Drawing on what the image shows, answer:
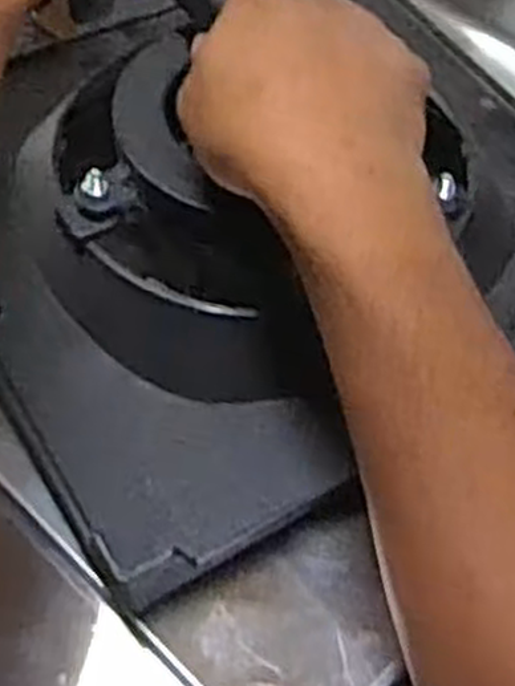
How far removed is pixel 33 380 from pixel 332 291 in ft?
0.516

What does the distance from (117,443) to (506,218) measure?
21.3 centimetres

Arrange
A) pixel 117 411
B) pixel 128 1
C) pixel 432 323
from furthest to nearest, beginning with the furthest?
1. pixel 128 1
2. pixel 117 411
3. pixel 432 323

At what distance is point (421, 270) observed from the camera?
33.2 centimetres

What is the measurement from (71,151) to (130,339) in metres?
0.090

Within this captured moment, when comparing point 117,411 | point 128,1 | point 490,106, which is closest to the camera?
point 117,411

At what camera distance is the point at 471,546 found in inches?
12.64

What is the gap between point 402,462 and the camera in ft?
1.090

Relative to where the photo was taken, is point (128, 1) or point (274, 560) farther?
point (128, 1)

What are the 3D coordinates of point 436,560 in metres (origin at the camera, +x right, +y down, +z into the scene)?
(0.056, 0.068, 0.327)

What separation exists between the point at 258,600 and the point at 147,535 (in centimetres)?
4.8

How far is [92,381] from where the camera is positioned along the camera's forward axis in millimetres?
437

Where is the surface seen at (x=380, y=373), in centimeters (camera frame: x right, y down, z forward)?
(4.0, 1.0, 33.3)

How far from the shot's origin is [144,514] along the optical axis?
1.321 feet

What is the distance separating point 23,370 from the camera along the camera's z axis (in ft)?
1.450

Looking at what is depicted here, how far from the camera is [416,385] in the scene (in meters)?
0.327

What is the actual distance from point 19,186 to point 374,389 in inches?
9.32

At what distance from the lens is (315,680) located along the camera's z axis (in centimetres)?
38.0

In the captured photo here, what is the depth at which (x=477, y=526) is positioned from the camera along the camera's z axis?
1.051 ft

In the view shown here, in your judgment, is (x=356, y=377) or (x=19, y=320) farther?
(x=19, y=320)

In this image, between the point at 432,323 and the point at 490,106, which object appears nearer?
the point at 432,323

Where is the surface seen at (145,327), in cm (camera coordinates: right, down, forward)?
(-4.7, -0.7, 44.7)

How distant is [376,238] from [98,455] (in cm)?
15.4
